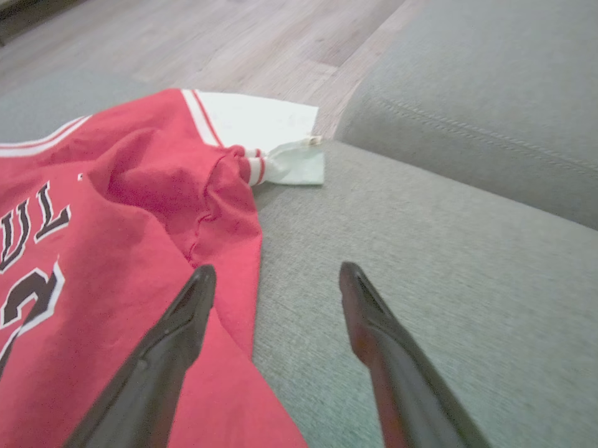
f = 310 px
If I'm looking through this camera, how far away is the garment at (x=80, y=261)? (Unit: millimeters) 132
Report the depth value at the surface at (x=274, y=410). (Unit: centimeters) 12.5
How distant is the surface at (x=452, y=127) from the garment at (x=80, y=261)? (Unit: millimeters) 372
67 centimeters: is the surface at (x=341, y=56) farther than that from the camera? yes
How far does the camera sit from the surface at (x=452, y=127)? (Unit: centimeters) 35.8
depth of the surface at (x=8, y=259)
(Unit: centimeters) 17.8
